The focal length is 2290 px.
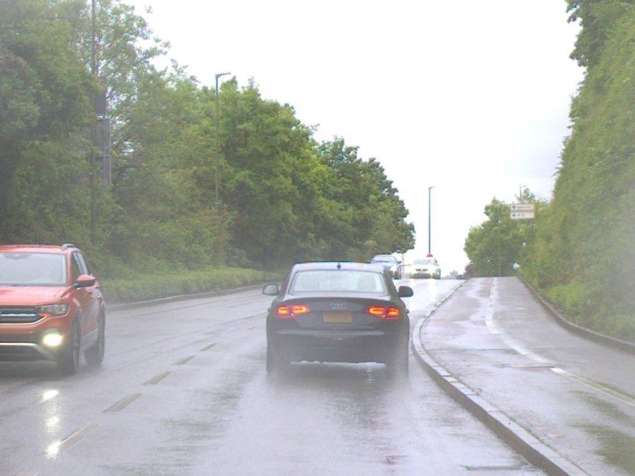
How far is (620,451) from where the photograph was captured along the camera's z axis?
55.2 feet

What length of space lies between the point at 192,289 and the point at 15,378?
1582 inches

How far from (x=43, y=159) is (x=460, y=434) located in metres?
27.5

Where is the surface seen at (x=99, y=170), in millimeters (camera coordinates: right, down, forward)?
(-5065, -1556, 53379)

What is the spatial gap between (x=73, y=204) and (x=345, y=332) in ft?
87.3

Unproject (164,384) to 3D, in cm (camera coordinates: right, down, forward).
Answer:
(-175, 167, 2628)

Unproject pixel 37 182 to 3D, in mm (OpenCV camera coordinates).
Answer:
(-5599, -1091, 45893)

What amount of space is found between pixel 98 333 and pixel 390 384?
13.0 feet

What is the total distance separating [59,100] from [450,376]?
1498cm

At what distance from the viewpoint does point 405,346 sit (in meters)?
27.1

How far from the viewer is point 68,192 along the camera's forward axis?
53484mm

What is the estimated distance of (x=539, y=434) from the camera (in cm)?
1820

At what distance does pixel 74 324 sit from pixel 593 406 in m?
8.36

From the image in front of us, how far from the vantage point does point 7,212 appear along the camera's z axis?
149 ft

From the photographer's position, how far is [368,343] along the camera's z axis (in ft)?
88.6

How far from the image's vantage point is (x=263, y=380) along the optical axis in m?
27.1

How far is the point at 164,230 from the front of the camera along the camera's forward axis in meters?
69.1

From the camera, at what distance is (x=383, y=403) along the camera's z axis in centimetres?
2714
